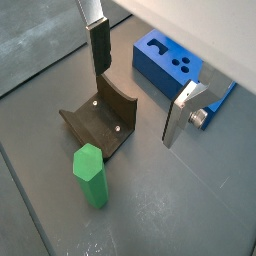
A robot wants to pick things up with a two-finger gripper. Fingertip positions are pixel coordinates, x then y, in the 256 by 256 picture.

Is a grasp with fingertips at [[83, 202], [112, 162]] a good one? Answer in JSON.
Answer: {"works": true}

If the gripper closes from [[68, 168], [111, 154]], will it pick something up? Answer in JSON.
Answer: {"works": true}

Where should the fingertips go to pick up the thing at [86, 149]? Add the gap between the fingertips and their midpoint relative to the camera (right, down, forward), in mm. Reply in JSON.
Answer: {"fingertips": [[70, 187], [111, 162]], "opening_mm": 62, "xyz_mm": [-48, 50, 224]}

